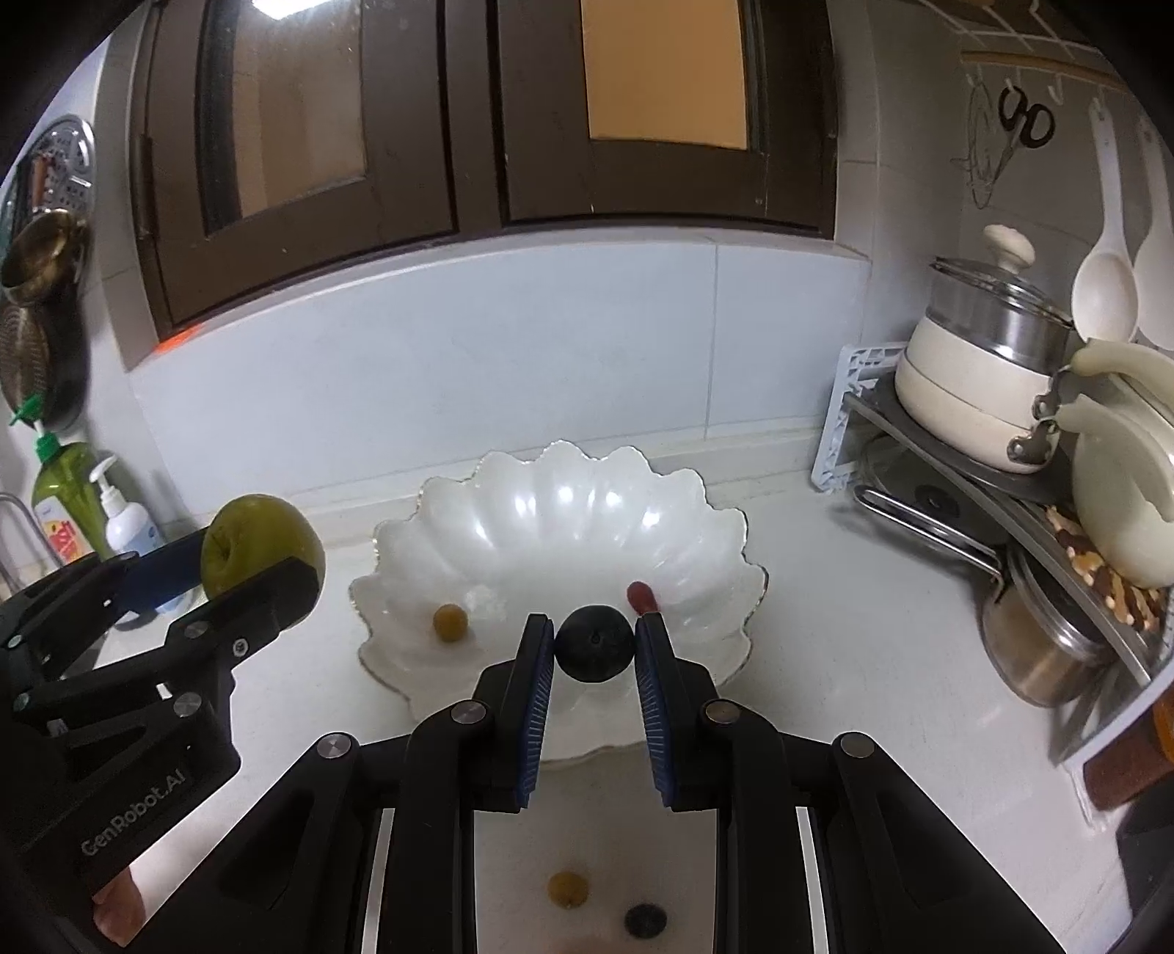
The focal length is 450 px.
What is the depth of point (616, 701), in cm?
27.8
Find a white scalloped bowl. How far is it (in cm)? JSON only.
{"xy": [552, 534], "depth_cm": 40.5}
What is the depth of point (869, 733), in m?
0.245
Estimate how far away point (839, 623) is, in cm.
32.3
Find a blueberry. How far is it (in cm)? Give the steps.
Position in the image: (593, 643)
Edge pixels: (594, 605), (594, 682)
Size in the image = 682 - 605 = 77 px
True size ≈ 2.1 cm
Depth = focal length * true size / size in the image = 450 * 2.1 / 77 = 12.3 cm
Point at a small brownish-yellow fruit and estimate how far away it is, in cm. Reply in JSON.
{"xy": [450, 621], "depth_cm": 31.5}
